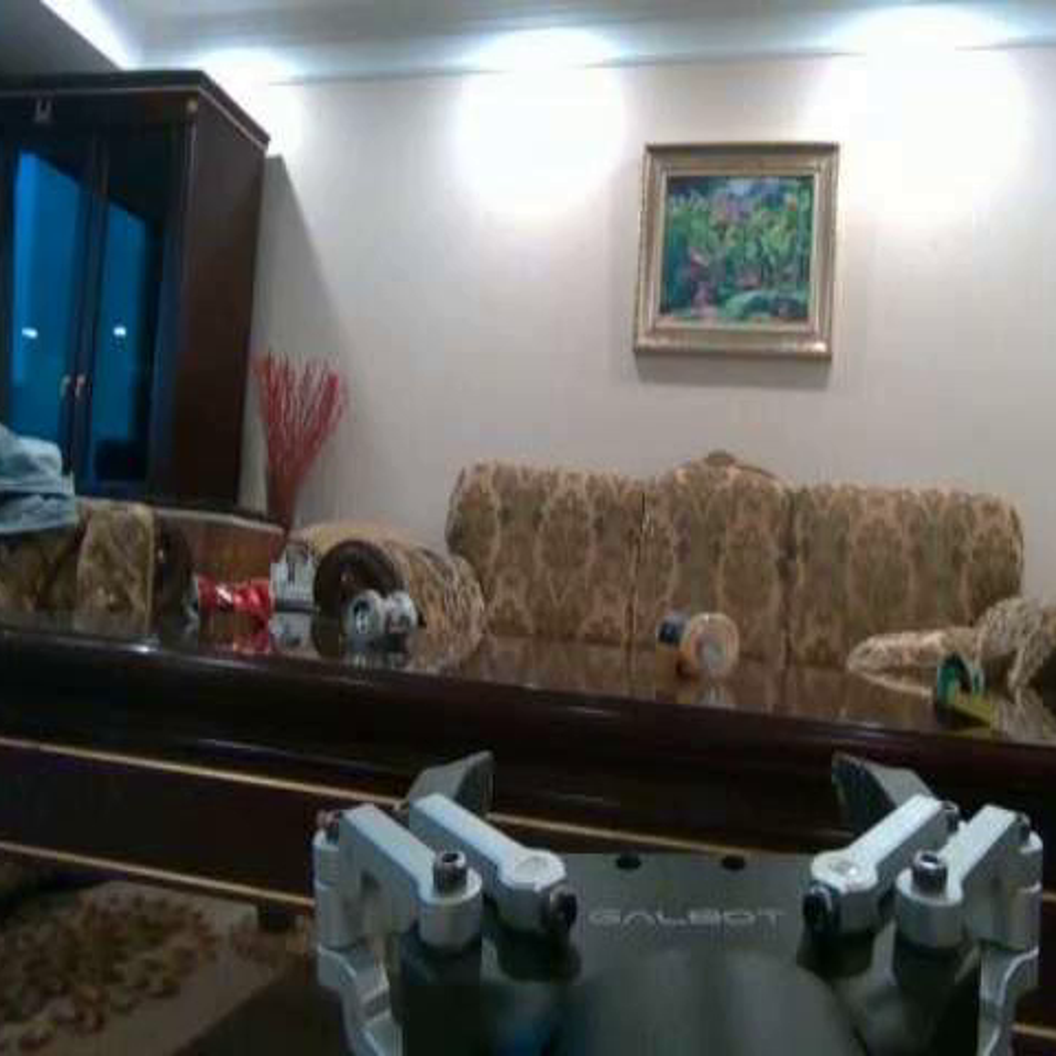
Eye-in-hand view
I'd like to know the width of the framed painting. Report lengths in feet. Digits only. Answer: 2.4
